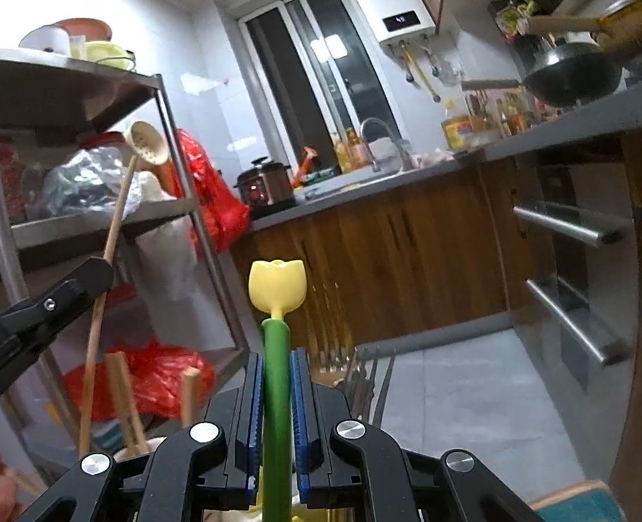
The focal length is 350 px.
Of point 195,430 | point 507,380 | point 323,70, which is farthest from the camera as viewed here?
point 323,70

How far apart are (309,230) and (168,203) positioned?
0.852 m

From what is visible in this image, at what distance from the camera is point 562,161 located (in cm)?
54.4

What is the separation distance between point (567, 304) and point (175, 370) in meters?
0.894

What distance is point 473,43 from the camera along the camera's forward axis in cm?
144.8

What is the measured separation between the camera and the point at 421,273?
1.488 meters

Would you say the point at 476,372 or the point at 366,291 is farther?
the point at 366,291

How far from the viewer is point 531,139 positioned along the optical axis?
60.6 cm

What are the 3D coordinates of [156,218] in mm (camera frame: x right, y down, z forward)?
(-367, -98, 730)

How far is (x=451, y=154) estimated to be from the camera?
136.5 centimetres

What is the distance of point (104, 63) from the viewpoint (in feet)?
2.072

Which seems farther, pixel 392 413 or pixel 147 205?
pixel 392 413

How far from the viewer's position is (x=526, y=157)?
29.51 inches

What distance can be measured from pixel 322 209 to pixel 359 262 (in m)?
0.280

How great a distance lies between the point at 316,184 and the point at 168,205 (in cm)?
139.7

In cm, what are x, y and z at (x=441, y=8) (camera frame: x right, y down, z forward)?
(62.6, -122.9, 133.7)

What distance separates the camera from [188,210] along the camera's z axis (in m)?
0.850

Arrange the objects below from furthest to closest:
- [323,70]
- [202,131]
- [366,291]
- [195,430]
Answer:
[323,70]
[202,131]
[366,291]
[195,430]

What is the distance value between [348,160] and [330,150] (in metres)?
0.171

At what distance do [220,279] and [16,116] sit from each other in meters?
0.707

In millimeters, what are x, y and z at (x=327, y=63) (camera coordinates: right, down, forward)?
(76, -1267, 2030)

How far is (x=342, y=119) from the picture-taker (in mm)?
2092

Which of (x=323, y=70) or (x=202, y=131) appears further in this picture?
(x=323, y=70)
